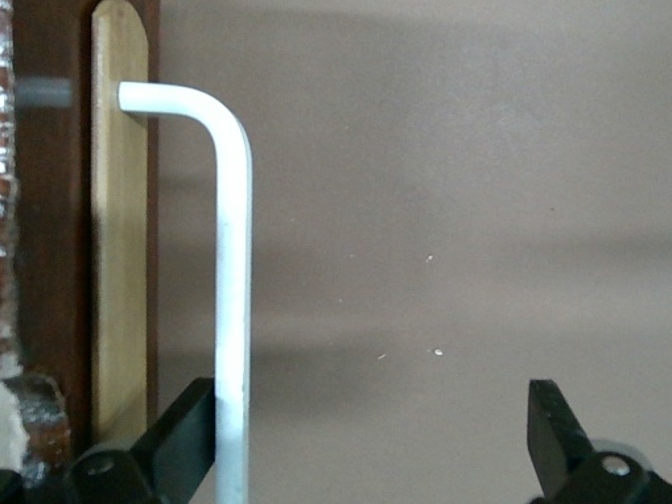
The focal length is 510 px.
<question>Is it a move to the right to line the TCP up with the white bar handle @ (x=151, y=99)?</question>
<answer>no</answer>
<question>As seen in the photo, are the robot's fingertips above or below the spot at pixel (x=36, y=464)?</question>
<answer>above</answer>
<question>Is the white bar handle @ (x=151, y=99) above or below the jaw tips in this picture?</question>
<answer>above</answer>
